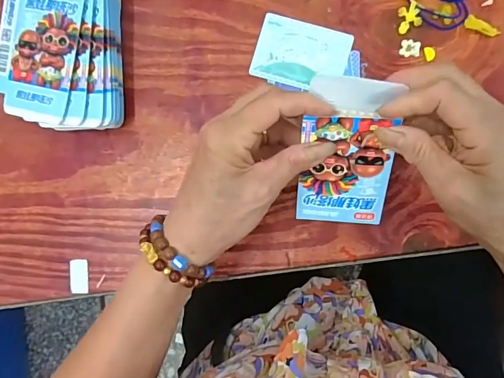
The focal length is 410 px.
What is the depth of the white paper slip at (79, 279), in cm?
39.7
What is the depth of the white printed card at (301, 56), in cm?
39.2
